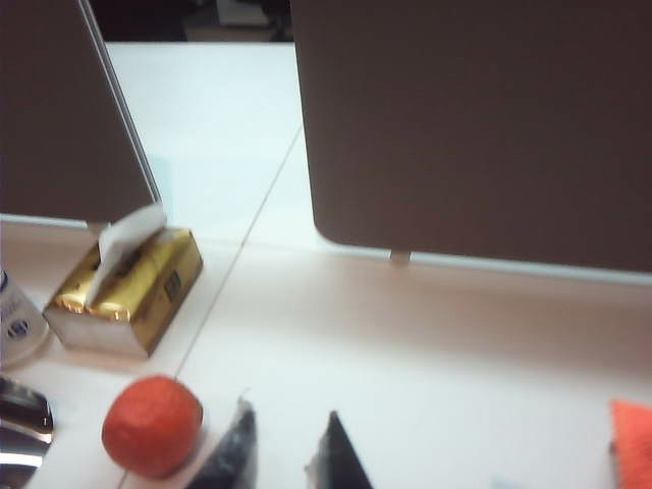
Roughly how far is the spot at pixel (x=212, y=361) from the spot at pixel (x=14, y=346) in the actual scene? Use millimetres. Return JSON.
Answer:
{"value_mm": 193}
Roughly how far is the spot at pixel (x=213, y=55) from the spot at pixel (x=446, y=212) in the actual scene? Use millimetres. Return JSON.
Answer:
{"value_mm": 903}
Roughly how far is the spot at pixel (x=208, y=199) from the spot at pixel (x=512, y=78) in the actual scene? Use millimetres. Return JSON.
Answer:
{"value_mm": 448}
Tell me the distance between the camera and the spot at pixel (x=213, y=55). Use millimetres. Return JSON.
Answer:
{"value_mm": 1151}
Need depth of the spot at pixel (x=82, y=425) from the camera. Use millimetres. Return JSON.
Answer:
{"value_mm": 414}
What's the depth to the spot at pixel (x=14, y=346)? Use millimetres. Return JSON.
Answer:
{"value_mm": 455}
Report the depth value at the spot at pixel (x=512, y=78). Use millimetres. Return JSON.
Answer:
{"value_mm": 378}
